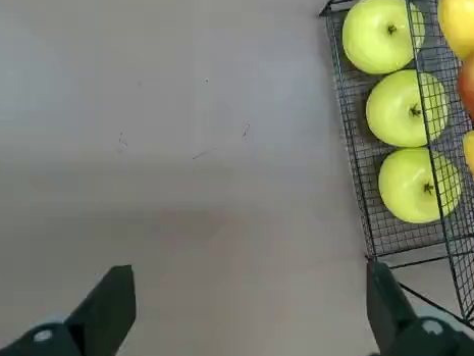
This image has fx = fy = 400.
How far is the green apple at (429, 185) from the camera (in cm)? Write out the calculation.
Physical size ≈ 11.1 cm
Edges: (379, 185), (461, 185)
Size in the image = 461 − 379 = 82 px
Depth = focal length × physical size / size in the image = 400 × 11.1 / 82 = 54.1 cm
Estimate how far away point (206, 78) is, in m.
0.615
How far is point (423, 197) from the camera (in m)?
0.538
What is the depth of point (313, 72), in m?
0.623
